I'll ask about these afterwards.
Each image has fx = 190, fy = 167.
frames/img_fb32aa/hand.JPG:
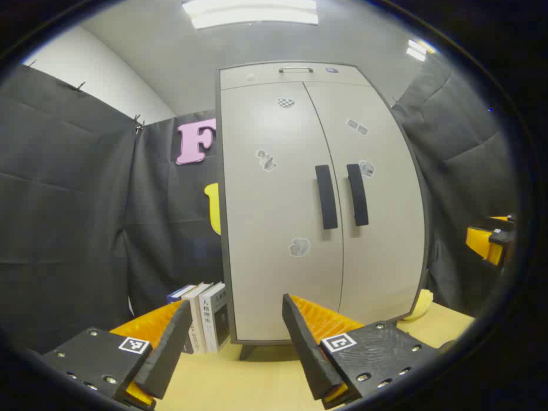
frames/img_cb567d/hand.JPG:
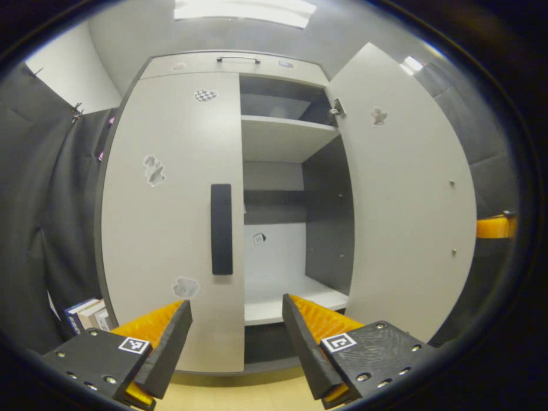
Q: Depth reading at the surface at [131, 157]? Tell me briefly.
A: Around 10.0 inches.
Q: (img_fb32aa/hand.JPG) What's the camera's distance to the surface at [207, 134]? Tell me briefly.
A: Roughly 40.7 inches from the viewpoint.
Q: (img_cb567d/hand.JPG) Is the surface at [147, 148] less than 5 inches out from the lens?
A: No
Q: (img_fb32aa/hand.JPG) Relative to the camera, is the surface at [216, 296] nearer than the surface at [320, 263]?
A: No
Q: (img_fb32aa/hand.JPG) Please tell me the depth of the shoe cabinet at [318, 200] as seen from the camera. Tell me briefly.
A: About 16.3 inches.
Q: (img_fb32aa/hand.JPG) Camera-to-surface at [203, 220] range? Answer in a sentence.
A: It's 36.9 inches away.
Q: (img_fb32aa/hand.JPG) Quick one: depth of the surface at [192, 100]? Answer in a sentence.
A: I'd say 83.8 inches.
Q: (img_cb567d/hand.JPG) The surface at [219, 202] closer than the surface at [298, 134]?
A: Yes
